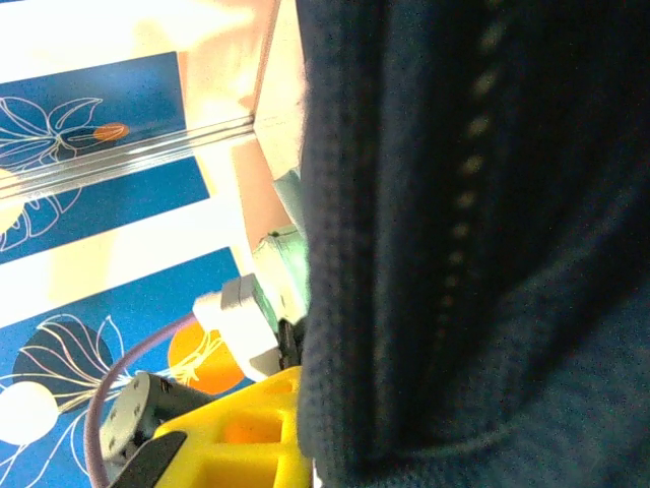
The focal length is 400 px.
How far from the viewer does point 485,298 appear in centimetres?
6.3

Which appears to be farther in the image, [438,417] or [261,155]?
[261,155]

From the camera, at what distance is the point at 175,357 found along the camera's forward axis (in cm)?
75.7

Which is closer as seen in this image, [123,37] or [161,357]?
[123,37]

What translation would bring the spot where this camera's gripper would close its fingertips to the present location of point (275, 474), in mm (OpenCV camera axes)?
(-8, 1, -35)

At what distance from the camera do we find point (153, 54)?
560 millimetres

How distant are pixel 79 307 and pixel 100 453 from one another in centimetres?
56.9

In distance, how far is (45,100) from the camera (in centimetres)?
56.3

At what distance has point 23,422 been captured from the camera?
26.44 inches

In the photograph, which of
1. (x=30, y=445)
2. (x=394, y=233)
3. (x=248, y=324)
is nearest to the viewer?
(x=394, y=233)

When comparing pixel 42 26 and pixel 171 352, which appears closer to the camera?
pixel 42 26

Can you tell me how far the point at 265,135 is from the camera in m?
0.76

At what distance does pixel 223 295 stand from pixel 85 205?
0.65 meters

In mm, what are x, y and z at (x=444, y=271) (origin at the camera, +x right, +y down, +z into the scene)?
(18, 4, 60)

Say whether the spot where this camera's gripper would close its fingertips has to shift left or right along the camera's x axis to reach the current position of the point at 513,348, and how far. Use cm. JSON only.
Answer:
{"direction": "right", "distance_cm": 2.7}

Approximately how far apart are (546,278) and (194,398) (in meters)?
0.27

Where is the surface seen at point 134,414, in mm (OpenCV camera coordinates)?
(-118, 107, 249)

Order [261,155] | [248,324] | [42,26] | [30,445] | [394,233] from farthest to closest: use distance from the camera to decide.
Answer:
[261,155] > [30,445] > [42,26] > [248,324] > [394,233]

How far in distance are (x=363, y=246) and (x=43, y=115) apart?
0.71 m

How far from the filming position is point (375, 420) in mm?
59

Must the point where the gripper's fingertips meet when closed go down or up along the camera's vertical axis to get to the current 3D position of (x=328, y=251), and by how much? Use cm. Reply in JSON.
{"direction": "up", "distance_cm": 3.3}

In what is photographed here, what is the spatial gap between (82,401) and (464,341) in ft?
2.70

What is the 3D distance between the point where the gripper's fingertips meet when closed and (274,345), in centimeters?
17.1

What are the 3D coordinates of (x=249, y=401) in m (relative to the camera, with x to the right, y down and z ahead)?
(-0.014, 0.029, 0.073)

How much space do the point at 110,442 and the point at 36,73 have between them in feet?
1.62

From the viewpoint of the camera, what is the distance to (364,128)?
51mm

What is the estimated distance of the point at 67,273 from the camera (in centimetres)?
73.3
